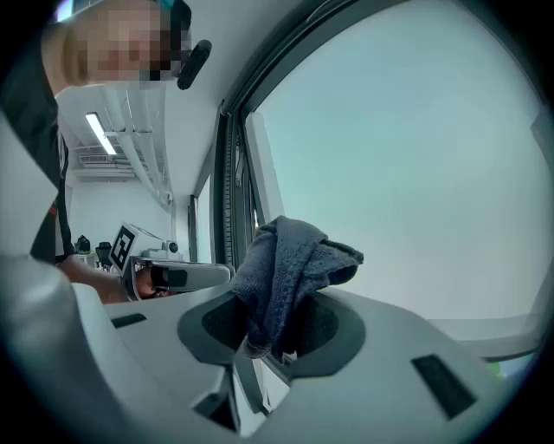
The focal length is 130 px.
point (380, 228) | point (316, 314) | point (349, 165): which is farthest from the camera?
point (349, 165)

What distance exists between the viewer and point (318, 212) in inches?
12.36

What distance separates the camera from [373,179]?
20.7 centimetres

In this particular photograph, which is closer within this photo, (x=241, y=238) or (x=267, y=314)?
(x=267, y=314)

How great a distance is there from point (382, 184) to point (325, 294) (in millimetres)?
232

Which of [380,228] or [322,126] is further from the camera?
[322,126]

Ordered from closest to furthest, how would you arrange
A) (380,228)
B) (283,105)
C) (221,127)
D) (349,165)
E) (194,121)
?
(380,228)
(349,165)
(283,105)
(221,127)
(194,121)

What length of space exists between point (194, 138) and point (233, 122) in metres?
0.451

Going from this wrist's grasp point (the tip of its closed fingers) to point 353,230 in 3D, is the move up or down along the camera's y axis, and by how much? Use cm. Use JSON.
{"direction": "up", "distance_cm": 2.7}

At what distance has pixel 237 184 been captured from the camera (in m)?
0.427

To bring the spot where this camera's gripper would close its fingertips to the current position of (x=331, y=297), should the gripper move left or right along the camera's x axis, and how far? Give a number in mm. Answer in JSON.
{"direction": "right", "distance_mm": 41}

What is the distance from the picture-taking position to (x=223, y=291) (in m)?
0.073

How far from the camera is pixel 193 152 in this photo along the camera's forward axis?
2.619 feet

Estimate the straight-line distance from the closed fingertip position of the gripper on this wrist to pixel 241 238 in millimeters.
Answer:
316

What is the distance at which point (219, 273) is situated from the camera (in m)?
0.140

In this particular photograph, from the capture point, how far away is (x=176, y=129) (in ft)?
1.780

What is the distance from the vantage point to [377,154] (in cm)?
19.0

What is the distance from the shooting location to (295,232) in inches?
3.63

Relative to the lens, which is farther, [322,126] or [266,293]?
[322,126]

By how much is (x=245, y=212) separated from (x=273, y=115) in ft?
1.132

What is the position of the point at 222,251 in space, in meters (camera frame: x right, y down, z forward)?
(-0.167, 0.106, 0.387)

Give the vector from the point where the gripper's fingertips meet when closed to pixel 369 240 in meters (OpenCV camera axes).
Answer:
(0.197, -0.007, 0.122)

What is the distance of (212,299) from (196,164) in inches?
48.41

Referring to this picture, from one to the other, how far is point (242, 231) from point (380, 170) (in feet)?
1.297

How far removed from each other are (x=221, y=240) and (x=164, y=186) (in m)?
3.223

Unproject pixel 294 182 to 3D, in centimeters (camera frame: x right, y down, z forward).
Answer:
(5.5, -10.0, 35.7)

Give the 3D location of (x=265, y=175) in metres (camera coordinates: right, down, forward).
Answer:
(-0.035, -0.149, 0.445)
